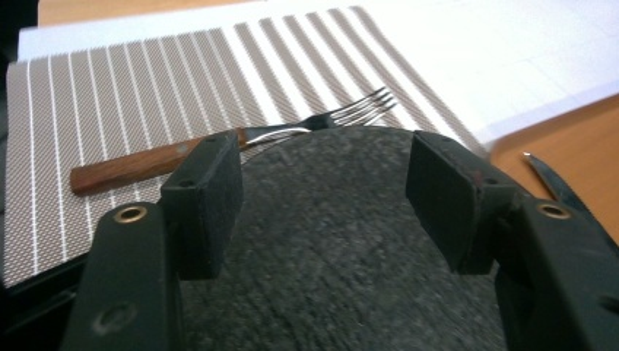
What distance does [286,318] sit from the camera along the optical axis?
0.162 meters

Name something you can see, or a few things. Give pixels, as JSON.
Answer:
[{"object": "wooden-handled fork", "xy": [174, 158]}]

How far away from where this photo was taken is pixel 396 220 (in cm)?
20.1

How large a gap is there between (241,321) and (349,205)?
0.093 m

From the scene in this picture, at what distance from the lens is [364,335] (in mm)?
161

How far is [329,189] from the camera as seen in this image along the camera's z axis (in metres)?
0.208

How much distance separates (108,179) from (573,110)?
40.0cm

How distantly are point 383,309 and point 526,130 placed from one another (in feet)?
0.705

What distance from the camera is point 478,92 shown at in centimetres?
30.3

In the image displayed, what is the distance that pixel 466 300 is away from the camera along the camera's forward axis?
17.6 centimetres

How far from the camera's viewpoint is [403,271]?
18.3cm

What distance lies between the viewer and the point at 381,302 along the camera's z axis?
17.2 cm

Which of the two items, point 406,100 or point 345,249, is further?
point 406,100

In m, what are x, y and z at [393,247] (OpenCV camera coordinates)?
(0.050, 0.043, 0.191)

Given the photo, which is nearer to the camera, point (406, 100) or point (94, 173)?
point (94, 173)

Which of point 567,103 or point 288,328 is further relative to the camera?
point 567,103

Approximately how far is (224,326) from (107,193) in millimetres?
121

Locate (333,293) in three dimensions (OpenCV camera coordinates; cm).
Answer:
(1.3, 6.4, 17.2)
